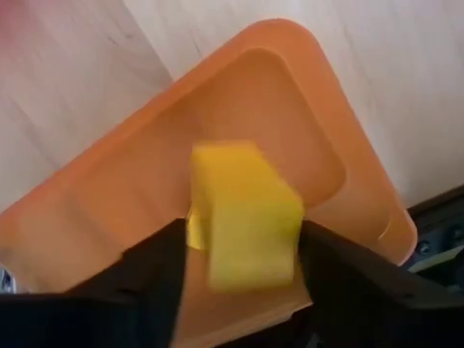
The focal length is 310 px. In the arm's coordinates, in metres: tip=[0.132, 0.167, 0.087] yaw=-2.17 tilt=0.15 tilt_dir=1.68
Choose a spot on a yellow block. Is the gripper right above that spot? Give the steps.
Yellow block: pixel (244, 217)
Going straight down, the gripper lands at: (247, 229)
Gap right in the image ≈ 0.000 m
Gap up in the image ≈ 0.009 m
Image right, in the arm's axes = (cos(yaw), sin(yaw)) = (cos(-2.17), sin(-2.17)) = (-0.564, -0.826)
Image up, in the arm's axes = (-sin(yaw), cos(yaw)) = (0.826, -0.564)
Move = gap right * image right + gap up * image up = 0.000 * (-0.564, -0.826) + 0.009 * (0.826, -0.564) = (0.007, -0.005) m
Target = tip + move = (0.132, 0.167) + (0.007, -0.005) = (0.139, 0.162) m
Length of the move = sqrt(0.007^2 + (-0.005)^2) = 0.009 m
Lined up (within 0.02 m)? 0.009 < 0.02, so yes
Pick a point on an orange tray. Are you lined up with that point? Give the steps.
Orange tray: pixel (100, 222)
Going straight down, the gripper lands at: (247, 229)
Gap right in the image ≈ -0.108 m
Gap up in the image ≈ -0.069 m (measured in the arm's xy plane; from this camera angle, the point appears above the landing spot)
Image right, in the arm's axes = (cos(yaw), sin(yaw)) = (cos(-2.17), sin(-2.17)) = (-0.564, -0.826)
Image up, in the arm's axes = (-sin(yaw), cos(yaw)) = (0.826, -0.564)
Move = gap right * image right + gap up * image up = -0.108 * (-0.564, -0.826) + (-0.069) * (0.826, -0.564) = (0.004, 0.128) m
Target = tip + move = (0.132, 0.167) + (0.004, 0.128) = (0.136, 0.295) m
Length of the move = sqrt(0.004^2 + 0.128^2) = 0.128 m
Lined up (within 0.02 m)? 0.128 >= 0.02, so no
